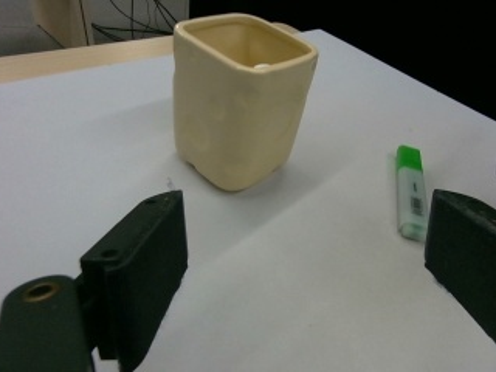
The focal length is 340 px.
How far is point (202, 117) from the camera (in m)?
0.240
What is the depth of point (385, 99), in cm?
47.2
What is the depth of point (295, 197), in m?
0.294
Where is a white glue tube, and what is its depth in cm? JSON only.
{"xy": [411, 192], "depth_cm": 30.6}
